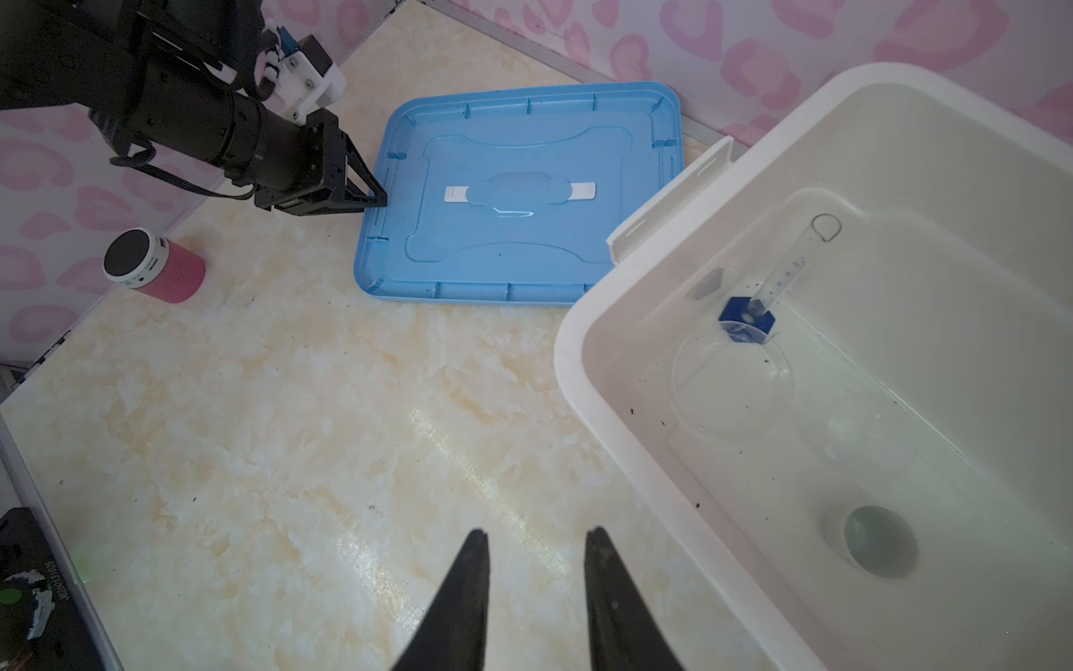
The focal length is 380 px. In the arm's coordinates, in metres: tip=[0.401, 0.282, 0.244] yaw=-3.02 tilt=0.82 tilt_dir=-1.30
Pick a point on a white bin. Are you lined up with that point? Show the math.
White bin: pixel (580, 359)
Where the gripper would land, going straight down: (574, 500)
Gap right in the image: about 0.014 m
Gap up in the image: about 0.064 m
Image right, in the arm's axes = (cos(yaw), sin(yaw)) = (cos(-3.02), sin(-3.02)) = (-0.993, -0.121)
Image up, in the arm's axes = (-sin(yaw), cos(yaw)) = (0.121, -0.993)
Move = gap right * image right + gap up * image up = 0.014 * (-0.993, -0.121) + 0.064 * (0.121, -0.993) = (-0.006, -0.065) m
Goal = tip + move = (0.401, 0.282) + (-0.006, -0.065) = (0.395, 0.217) m
Distance to move = sqrt((-0.006)^2 + (-0.065)^2) = 0.065 m
Lined up (within 0.02 m)? 0.065 >= 0.02, so no
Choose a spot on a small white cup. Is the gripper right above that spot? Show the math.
Small white cup: pixel (876, 541)
Where the gripper would land, going straight down: (574, 500)
Gap right in the image: about 0.196 m
Gap up in the image: about -0.021 m
Image right, in the arm's axes = (cos(yaw), sin(yaw)) = (cos(-3.02), sin(-3.02)) = (-0.993, -0.121)
Image up, in the arm's axes = (-sin(yaw), cos(yaw)) = (0.121, -0.993)
Move = gap right * image right + gap up * image up = 0.196 * (-0.993, -0.121) + (-0.021) * (0.121, -0.993) = (-0.197, -0.003) m
Goal = tip + move = (0.401, 0.282) + (-0.197, -0.003) = (0.204, 0.279) m
Distance to move = sqrt((-0.197)^2 + (-0.003)^2) = 0.197 m
Lined up (within 0.02 m)? 0.197 >= 0.02, so no
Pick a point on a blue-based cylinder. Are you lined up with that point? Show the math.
Blue-based cylinder: pixel (779, 282)
Where the gripper would land, going straight down: (574, 500)
Gap right in the image: about 0.174 m
Gap up in the image: about 0.156 m
Image right, in the arm's axes = (cos(yaw), sin(yaw)) = (cos(-3.02), sin(-3.02)) = (-0.993, -0.121)
Image up, in the arm's axes = (-sin(yaw), cos(yaw)) = (0.121, -0.993)
Move = gap right * image right + gap up * image up = 0.174 * (-0.993, -0.121) + 0.156 * (0.121, -0.993) = (-0.154, -0.176) m
Goal = tip + move = (0.401, 0.282) + (-0.154, -0.176) = (0.247, 0.106) m
Distance to move = sqrt((-0.154)^2 + (-0.176)^2) = 0.234 m
Lined up (within 0.02 m)? 0.234 >= 0.02, so no
